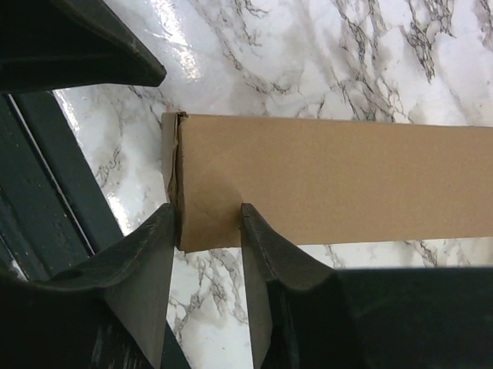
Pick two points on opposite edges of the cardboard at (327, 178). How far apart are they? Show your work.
True size ≈ 5.9 cm
Edge pixels: (327, 121), (327, 243)
Size in the image = 243 - 121 = 122 px
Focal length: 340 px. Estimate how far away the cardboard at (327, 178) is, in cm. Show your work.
Distance from the camera = focal length · true size / size in the image = 340 · 5.9 / 122 = 16.4 cm
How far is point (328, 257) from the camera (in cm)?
38.9
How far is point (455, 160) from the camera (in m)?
0.18
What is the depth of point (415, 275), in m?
0.03
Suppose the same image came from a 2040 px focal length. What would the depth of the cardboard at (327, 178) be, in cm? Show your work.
Distance from the camera = focal length · true size / size in the image = 2040 · 5.9 / 122 = 98.7 cm
